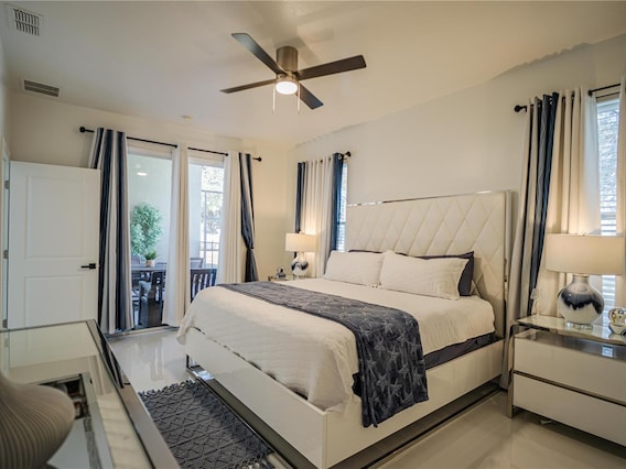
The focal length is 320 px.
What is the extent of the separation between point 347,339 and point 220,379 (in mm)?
1237

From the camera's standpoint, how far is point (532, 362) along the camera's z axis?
242 cm

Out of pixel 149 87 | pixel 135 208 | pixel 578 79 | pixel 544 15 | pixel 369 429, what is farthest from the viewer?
pixel 135 208

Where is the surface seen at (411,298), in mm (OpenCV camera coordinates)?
(841, 555, 2800)

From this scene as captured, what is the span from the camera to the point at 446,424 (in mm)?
2350

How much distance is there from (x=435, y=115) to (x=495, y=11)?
141cm

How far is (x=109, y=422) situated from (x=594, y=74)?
3.69 m

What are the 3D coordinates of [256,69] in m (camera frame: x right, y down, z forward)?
(-0.53, -1.51, 2.91)

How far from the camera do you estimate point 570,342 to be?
2.43m

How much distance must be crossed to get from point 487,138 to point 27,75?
449cm

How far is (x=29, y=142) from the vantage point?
3.46 m

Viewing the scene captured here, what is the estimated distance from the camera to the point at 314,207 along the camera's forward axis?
500 cm

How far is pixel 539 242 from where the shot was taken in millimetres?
2744

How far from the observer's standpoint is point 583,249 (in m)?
2.21

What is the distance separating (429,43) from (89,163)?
12.7ft

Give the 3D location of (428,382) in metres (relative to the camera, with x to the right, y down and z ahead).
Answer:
(0.76, 0.99, 2.18)

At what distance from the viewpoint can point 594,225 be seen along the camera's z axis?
254 centimetres

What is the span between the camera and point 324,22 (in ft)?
7.41

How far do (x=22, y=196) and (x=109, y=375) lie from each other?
11.0ft

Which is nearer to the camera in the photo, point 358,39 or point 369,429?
point 369,429

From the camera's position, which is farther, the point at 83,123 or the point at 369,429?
the point at 83,123

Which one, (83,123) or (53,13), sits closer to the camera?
(53,13)

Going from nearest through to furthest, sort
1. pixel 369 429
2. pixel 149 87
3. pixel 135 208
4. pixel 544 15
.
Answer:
pixel 369 429, pixel 544 15, pixel 149 87, pixel 135 208
